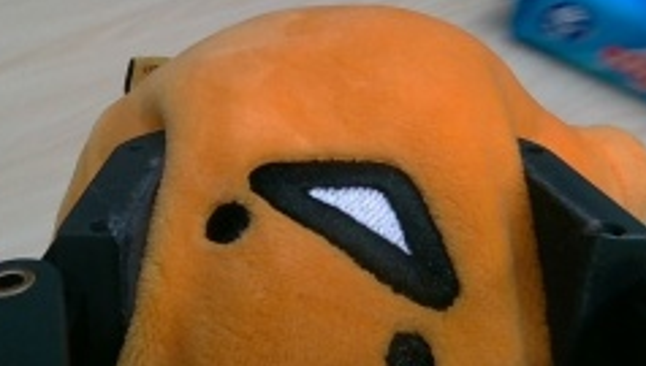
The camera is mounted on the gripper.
Question: Does the spot at [248, 90] fall at a range of less than 40mm from the camera?
Answer: Nope.

Question: Is the spot at [628, 296] in excess of 100mm from the lens?
Answer: Nope.

Question: Please tell me the depth of the toy at [337, 256] as seen from the camera.
Answer: 79mm.

Question: Which is farther away in this picture, the spot at [639, 79] or the spot at [498, 323]?
Answer: The spot at [639, 79].

Question: In this picture, how far from the camera is the spot at [332, 177]?
Answer: 83mm.

Question: I want to know how far the spot at [400, 326] is from the camera.
Answer: 78mm.

Question: Guess how far the spot at [145, 313] is from the lens.
Answer: 76mm.

Question: Could you work out the distance between the toy at [337, 256] and the spot at [400, 326]?
Answer: 12mm.

